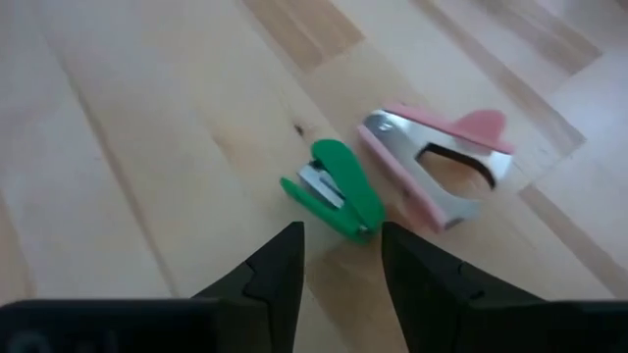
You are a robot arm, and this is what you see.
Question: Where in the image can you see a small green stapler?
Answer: x=334, y=188

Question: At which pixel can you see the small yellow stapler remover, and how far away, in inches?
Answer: Small yellow stapler remover not found.

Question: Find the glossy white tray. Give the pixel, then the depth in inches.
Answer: Glossy white tray not visible.

